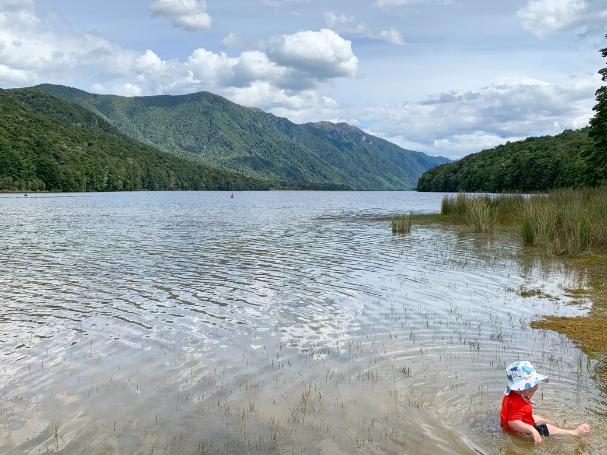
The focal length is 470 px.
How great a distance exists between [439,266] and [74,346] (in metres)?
11.0

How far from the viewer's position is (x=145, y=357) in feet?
23.6

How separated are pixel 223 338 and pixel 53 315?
3811 millimetres

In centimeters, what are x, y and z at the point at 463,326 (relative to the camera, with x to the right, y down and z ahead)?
(296, 182, 859)

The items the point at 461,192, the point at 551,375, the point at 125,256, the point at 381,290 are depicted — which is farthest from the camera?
the point at 461,192

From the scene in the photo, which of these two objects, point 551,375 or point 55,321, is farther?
point 55,321

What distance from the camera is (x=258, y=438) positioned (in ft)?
15.7

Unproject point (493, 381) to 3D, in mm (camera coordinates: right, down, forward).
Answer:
(2518, 2043, 6169)

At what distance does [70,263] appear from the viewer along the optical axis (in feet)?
51.3

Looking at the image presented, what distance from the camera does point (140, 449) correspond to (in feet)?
15.2

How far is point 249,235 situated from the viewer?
25.5 meters

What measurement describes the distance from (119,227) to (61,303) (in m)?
19.6

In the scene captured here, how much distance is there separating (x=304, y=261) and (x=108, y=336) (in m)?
8.92

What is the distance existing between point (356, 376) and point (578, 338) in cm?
408

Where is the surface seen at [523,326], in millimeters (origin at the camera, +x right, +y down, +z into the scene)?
(4019, 1818, 8469)

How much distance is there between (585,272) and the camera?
43.7 feet

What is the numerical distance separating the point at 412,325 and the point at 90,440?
18.9 feet

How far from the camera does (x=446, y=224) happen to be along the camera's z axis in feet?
98.0

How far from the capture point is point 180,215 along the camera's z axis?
4193cm

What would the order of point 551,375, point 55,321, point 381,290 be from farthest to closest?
point 381,290 → point 55,321 → point 551,375

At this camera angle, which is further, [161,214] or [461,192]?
[161,214]

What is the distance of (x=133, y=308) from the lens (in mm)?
10023

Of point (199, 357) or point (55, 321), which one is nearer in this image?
point (199, 357)
